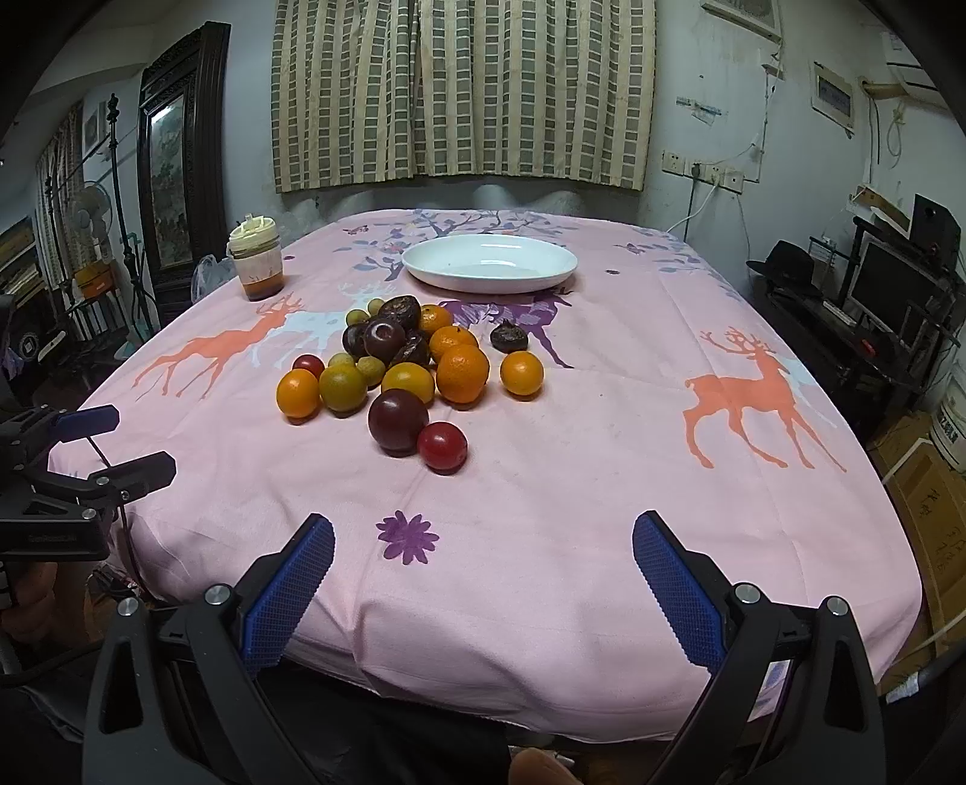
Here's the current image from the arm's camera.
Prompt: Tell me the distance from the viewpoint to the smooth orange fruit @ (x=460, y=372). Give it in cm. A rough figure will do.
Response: Around 27 cm.

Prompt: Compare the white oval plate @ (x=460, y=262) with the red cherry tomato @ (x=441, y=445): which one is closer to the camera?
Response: The red cherry tomato.

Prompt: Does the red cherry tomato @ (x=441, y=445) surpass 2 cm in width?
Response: Yes.

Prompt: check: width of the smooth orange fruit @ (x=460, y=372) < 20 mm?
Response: No.

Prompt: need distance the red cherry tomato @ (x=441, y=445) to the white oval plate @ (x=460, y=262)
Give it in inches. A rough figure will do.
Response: Around 16 in.

